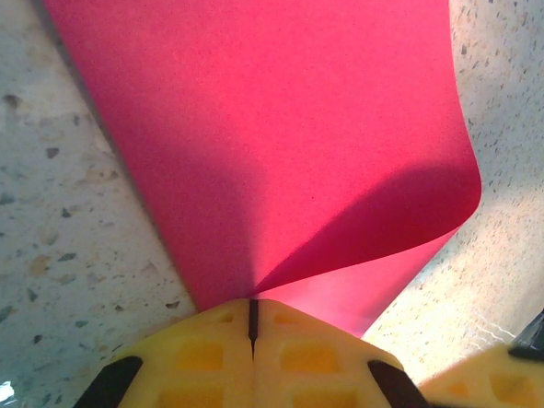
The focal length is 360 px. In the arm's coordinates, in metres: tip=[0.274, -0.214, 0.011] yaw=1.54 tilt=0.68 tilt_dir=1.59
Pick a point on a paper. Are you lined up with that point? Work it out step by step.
Paper: at (267, 104)
Spot straight below the gripper: (248, 312)
Gap right in the image: about 0.005 m
Gap up in the image: about 0.054 m
Image right, in the arm's axes = (cos(yaw), sin(yaw)) = (cos(1.54), sin(1.54)) = (0.031, 1.000)
Image up, in the arm's axes = (-sin(yaw), cos(yaw)) = (-1.000, 0.031)
Move = gap right * image right + gap up * image up = 0.005 * (0.031, 1.000) + 0.054 * (-1.000, 0.031) = (-0.054, 0.007) m
Goal = tip + move = (0.274, -0.214) + (-0.054, 0.007) = (0.220, -0.207) m
Length of the move = sqrt((-0.054)^2 + 0.007^2) = 0.054 m
Lined up (within 0.02 m)? 0.054 >= 0.02, so no
